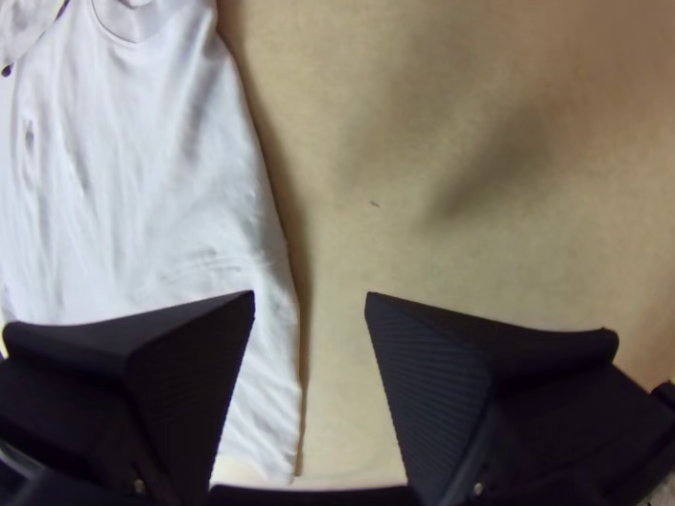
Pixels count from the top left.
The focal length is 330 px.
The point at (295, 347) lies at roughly 165 mm from the camera.
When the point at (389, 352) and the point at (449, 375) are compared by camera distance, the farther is the point at (389, 352).
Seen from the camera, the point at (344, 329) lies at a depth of 156 mm.
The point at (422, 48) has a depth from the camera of 107 mm.
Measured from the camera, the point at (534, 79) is 100 mm away.
